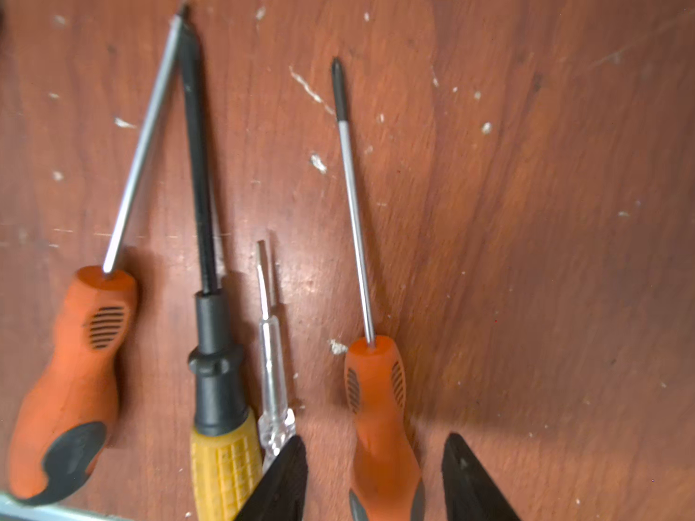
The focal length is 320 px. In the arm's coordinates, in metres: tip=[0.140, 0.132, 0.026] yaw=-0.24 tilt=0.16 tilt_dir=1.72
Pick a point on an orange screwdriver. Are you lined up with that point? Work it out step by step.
Orange screwdriver: at (376, 383)
Where the gripper would land: (373, 440)
Gap right in the image ~ 0.000 m
Gap up in the image ~ 0.017 m
Image right, in the arm's axes = (cos(yaw), sin(yaw)) = (cos(-0.24), sin(-0.24)) = (0.971, -0.238)
Image up, in the arm's axes = (-sin(yaw), cos(yaw)) = (0.238, 0.971)
Move = gap right * image right + gap up * image up = 0.000 * (0.971, -0.238) + 0.017 * (0.238, 0.971) = (0.004, 0.017) m
New position = tip + move = (0.140, 0.132) + (0.004, 0.017) = (0.144, 0.149) m
Distance to move = sqrt(0.004**2 + 0.017**2) = 0.017 m
Lined up (within 0.02 m)? 0.017 < 0.02, so yes
